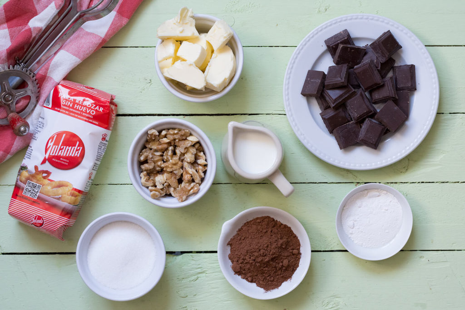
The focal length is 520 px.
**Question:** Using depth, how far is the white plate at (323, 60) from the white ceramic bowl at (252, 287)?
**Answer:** 0.296 metres

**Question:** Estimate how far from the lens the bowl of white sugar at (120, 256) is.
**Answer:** 0.630 metres

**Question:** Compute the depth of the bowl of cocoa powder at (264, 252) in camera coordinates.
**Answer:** 0.620 metres

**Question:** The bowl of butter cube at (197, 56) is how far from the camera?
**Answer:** 0.605 metres

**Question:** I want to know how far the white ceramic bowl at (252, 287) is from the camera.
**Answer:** 0.638 metres

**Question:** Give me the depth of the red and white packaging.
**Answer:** 0.626 metres

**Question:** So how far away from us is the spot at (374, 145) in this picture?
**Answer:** 0.636 metres

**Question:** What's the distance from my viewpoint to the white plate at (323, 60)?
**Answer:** 0.659 metres

